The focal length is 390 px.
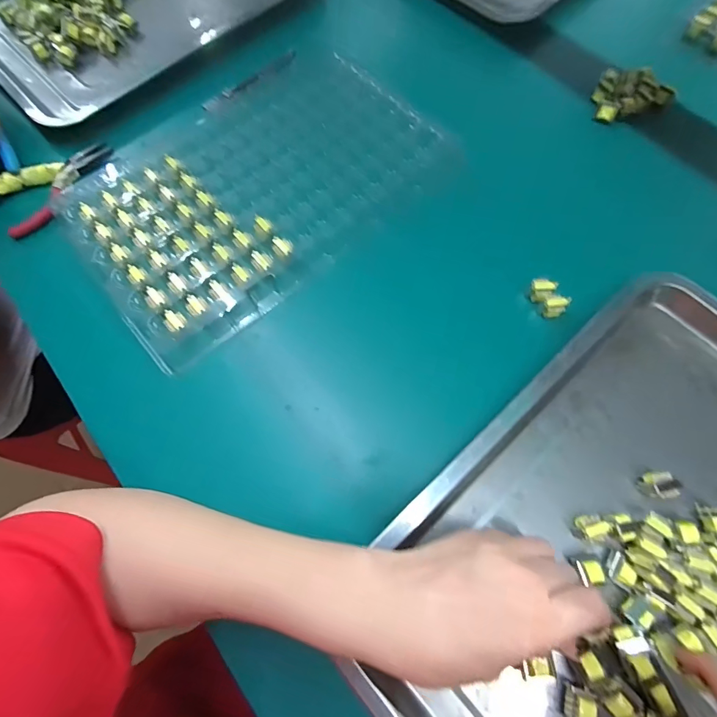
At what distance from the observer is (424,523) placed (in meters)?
0.267

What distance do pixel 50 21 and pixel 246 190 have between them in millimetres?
339

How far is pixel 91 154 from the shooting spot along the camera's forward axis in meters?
0.397

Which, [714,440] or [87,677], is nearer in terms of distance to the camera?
[87,677]

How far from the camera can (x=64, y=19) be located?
446 mm

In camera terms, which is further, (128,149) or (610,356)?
(128,149)

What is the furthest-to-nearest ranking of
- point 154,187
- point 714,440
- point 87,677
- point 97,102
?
point 97,102 > point 154,187 > point 714,440 > point 87,677

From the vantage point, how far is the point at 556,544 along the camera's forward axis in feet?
0.909

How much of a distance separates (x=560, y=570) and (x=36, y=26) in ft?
2.412

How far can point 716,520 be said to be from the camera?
0.266 meters

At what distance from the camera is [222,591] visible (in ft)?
0.768

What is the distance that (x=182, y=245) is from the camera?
1.152 ft

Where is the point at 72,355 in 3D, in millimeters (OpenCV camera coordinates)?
(-240, -3, 325)

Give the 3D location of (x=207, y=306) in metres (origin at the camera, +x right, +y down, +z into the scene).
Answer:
(-0.128, -0.044, 0.329)

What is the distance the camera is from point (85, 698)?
16.9cm

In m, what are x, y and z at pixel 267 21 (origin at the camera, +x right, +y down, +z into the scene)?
(-0.113, -0.419, 0.481)

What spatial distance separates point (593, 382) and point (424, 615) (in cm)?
22.4

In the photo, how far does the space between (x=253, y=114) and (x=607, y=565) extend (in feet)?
1.675

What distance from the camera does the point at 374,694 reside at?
0.234 metres

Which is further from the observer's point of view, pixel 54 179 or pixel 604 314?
pixel 54 179

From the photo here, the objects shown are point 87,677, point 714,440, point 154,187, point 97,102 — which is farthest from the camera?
point 97,102

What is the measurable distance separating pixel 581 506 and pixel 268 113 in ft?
1.537

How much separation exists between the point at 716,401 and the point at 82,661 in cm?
44.8
